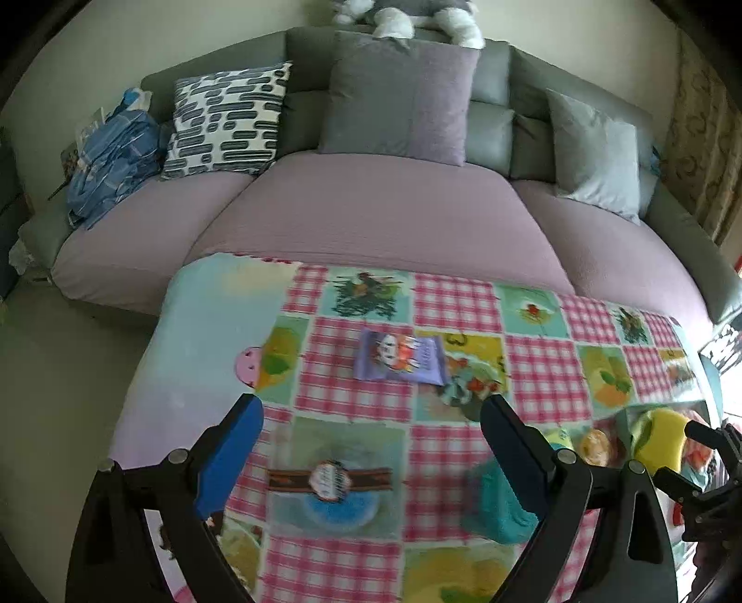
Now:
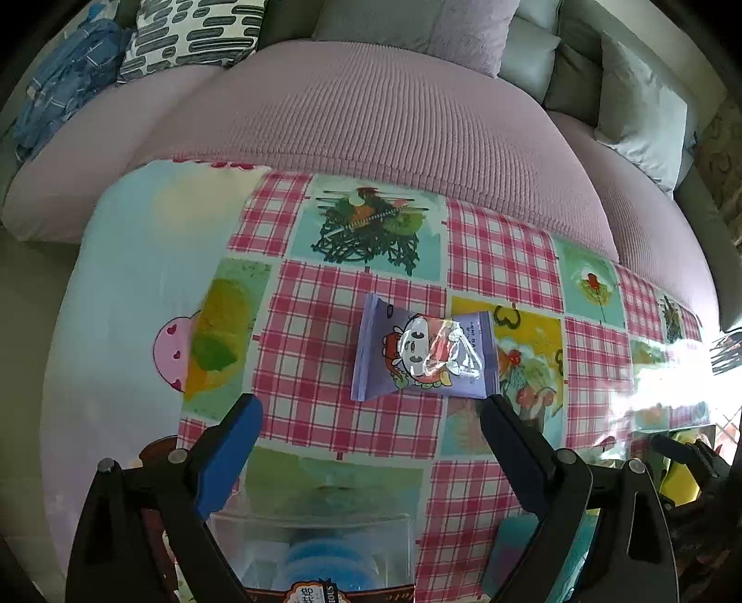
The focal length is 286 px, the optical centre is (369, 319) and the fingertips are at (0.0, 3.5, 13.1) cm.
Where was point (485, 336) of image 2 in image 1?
[437, 348]
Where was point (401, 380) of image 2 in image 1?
[383, 371]
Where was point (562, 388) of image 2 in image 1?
[506, 380]
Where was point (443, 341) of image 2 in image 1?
[406, 349]
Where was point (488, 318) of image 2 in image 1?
[439, 339]
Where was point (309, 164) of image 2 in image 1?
[325, 259]
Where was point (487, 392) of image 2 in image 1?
[441, 381]
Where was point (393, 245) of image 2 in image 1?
[379, 305]
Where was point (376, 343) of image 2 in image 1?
[369, 354]
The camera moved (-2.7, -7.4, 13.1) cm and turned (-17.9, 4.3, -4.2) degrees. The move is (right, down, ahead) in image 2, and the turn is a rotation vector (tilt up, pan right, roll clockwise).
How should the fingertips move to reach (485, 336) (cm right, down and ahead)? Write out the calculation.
Same point in image 1: (437, 348)
Lens distortion: small
Corrected for the turn = (437, 348) rotated by (17.9, -4.3, 4.2) degrees = (416, 262)
Parallax in y = 262 - 336 = -74 px
Pixels from centre = 262 - 319 = -57 px
Depth = (focal length * move down - pixels from centre * move ahead) / parallax = (286 * (-7.4) - (-57) * 13.1) / (-74) = (-2116.4 - (-746.7)) / (-74) = -1369.7 / (-74) = 18.5 cm
Right of the camera: about 8.0 cm
Down from the camera: about 1.2 cm
Offset = (right, down, depth) - fingertips = (8.0, 1.2, 18.5) - (0.0, 3.5, 13.1) = (8.0, -2.3, 5.4) cm
Is that point where the fingertips would close? no
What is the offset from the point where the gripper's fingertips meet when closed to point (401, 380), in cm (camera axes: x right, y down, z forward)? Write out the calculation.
Same point in image 1: (383, 371)
Lens distortion: small
Corrected for the turn = (383, 371) rotated by (17.9, -4.3, 4.2) degrees = (361, 281)
Parallax in y = 281 - 380 = -99 px
Pixels from centre = 281 - 319 = -38 px
Depth = (focal length * move down - pixels from centre * move ahead) / parallax = (286 * (-7.4) - (-38) * 13.1) / (-99) = (-2116.4 - (-497.8)) / (-99) = -1618.6 / (-99) = 16.3 cm
Right of the camera = (x - centre x) * depth / focal length = (401 - 369) * 16.3 / 286 = 1.8 cm
Down from the camera = (y - centre y) * depth / focal length = (380 - 319) * 16.3 / 286 = 3.5 cm
Offset = (right, down, depth) - fingertips = (1.8, 3.5, 16.3) - (0.0, 3.5, 13.1) = (1.8, 0.0, 3.2) cm
Is that point where the fingertips would close? no
